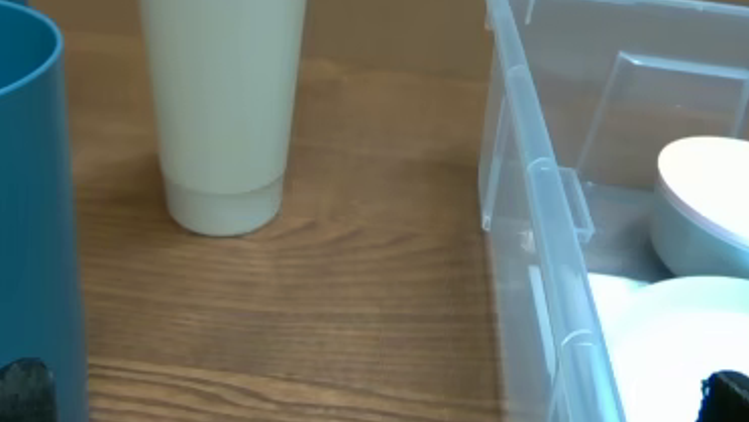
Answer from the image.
Should a centred tool travel away from or towards the right side of the frame to grab the container at (628, 69)?

Towards.

Splitting the image down the middle and listing items per half, on which half's list, right or left, does the container at (628, 69) appear?

Right.

